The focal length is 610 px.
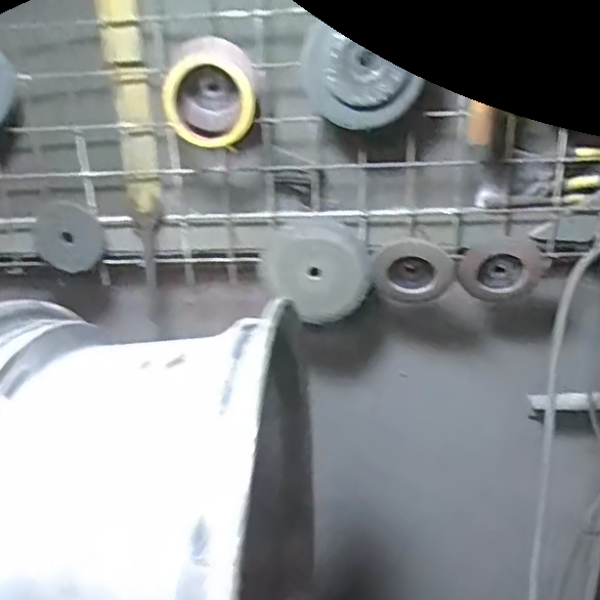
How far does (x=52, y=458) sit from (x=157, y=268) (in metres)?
0.37

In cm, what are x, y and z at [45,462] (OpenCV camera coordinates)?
(-17.4, 11.1, 41.8)

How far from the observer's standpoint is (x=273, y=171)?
712 millimetres

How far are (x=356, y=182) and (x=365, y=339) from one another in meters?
0.23

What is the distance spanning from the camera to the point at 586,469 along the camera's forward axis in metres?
0.81

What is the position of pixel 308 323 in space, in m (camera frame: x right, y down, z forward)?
(0.011, 0.029, 0.766)

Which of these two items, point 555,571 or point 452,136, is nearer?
point 452,136

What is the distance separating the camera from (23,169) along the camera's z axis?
0.72 metres

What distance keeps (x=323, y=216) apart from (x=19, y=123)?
35.8cm

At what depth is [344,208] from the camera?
718mm

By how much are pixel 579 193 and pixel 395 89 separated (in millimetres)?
247

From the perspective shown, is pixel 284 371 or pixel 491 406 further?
pixel 491 406

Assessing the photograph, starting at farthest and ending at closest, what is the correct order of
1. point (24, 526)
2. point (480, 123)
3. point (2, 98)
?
point (2, 98) > point (480, 123) > point (24, 526)

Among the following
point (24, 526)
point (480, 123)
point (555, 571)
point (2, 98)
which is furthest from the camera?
point (555, 571)

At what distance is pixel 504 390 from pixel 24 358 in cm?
64.9

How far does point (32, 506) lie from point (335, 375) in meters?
0.50

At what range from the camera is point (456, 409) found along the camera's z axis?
0.89m

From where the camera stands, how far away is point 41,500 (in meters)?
0.41

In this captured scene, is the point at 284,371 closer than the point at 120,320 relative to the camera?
Yes

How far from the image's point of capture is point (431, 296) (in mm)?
732

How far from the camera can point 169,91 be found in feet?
2.15

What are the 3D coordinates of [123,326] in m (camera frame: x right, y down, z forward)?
(-0.237, 0.035, 0.820)

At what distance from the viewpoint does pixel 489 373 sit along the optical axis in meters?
0.86
